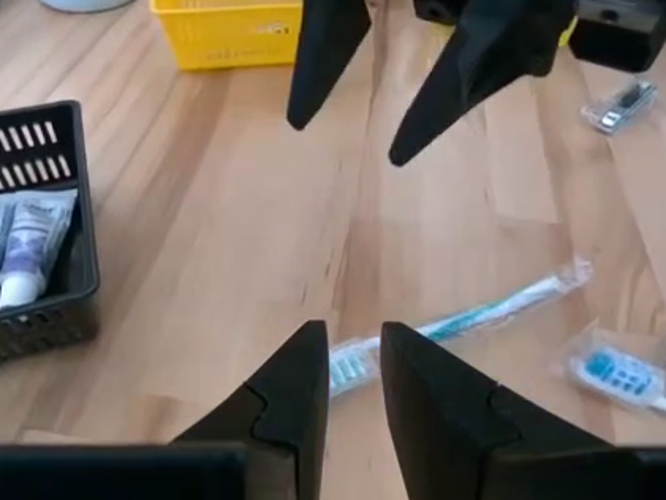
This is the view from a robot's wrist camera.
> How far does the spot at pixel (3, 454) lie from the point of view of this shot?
1.4 inches from the camera.
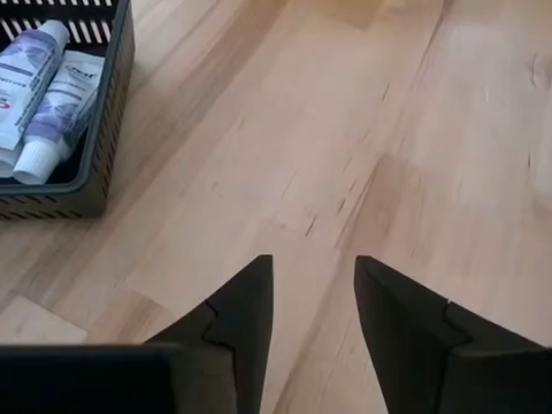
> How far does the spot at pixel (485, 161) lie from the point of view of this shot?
9.1 inches from the camera.
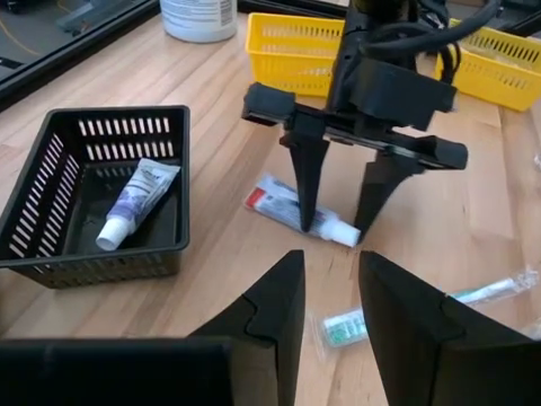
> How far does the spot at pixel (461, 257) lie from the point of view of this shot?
11.6 inches from the camera.
